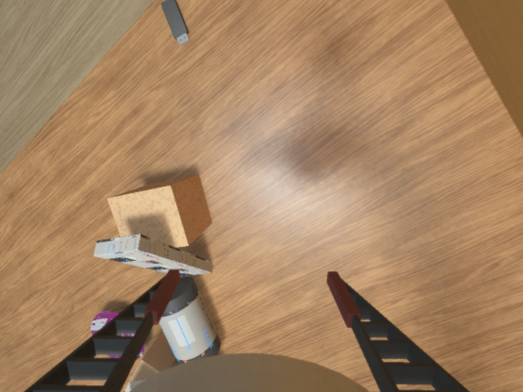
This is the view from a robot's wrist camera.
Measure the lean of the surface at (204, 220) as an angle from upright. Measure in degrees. 0°.
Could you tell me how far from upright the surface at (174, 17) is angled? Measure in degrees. 89°.
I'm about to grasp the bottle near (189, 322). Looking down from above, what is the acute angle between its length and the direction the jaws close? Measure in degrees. 69°.
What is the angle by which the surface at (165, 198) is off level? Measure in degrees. 0°.
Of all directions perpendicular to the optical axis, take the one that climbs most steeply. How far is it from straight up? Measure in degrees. 72°.
